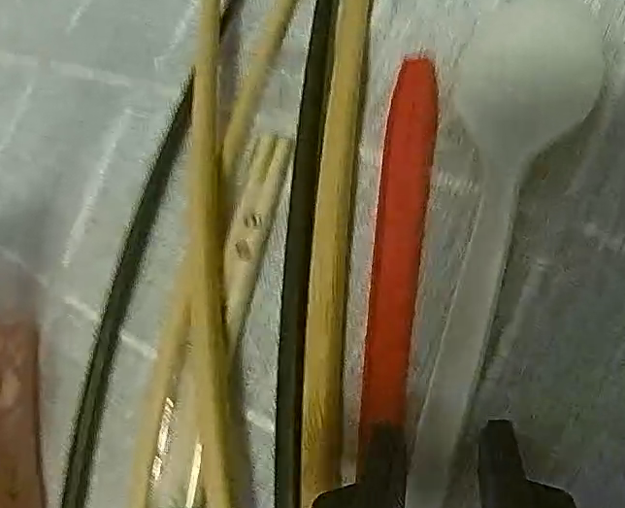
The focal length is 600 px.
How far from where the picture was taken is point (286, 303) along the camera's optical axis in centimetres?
14.5

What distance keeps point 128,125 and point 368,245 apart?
9.7 cm

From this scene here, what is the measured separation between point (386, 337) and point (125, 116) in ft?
0.389

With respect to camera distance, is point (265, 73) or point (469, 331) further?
point (265, 73)

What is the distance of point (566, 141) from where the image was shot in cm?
12.7

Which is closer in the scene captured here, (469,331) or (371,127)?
(469,331)

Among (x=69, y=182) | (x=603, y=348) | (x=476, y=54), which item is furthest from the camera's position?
(x=69, y=182)

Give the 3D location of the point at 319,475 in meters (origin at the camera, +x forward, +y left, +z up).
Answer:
(0.132, 0.000, -0.051)

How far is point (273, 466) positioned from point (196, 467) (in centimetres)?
2.5

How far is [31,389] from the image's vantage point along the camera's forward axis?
18.6cm

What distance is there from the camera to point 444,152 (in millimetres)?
139

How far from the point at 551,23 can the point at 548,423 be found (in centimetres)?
9.4

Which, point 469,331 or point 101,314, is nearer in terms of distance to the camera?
point 469,331

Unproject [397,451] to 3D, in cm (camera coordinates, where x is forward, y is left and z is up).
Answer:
(11.5, -1.6, -4.0)

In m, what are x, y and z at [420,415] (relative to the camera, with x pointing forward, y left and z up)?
(0.128, -0.023, -0.036)

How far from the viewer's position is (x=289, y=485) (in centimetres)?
13.5

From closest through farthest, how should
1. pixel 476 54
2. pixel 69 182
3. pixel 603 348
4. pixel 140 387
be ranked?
pixel 603 348
pixel 476 54
pixel 140 387
pixel 69 182

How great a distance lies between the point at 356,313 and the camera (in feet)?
0.461

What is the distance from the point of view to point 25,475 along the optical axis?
0.575 feet

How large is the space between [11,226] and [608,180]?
0.203m

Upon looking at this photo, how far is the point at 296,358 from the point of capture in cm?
14.1

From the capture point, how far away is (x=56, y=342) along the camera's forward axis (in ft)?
0.609

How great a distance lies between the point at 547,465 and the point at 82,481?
0.138 metres
